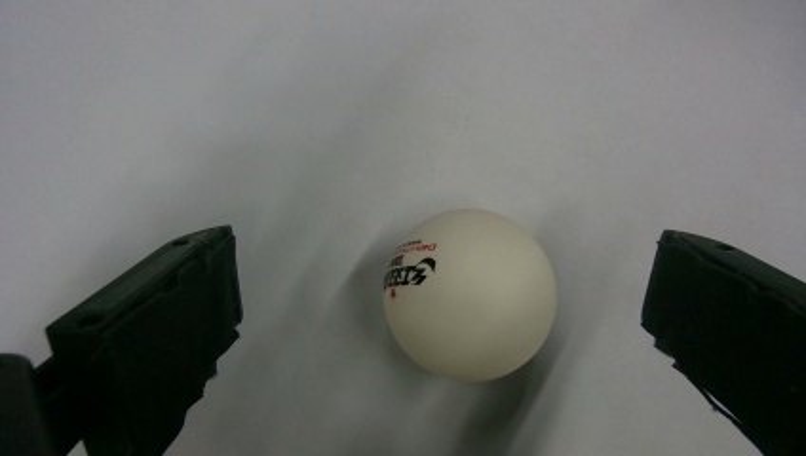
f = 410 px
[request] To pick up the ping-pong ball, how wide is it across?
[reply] roughly 3.8 cm
